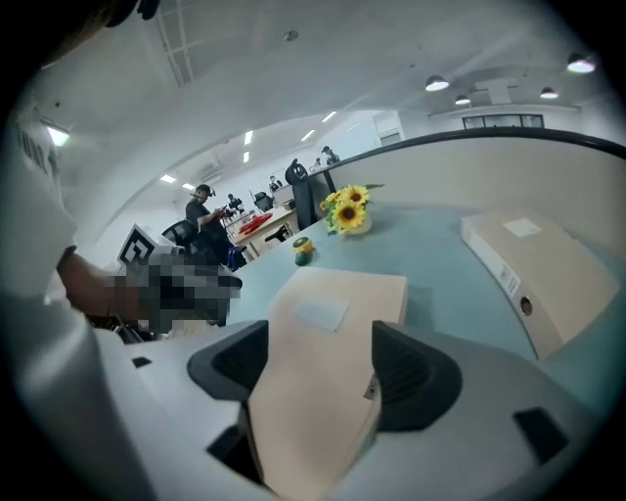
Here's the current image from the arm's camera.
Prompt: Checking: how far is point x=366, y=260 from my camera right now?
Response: 38.3 cm

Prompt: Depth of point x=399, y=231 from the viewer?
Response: 43.6 cm

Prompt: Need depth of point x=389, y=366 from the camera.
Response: 6.5 cm

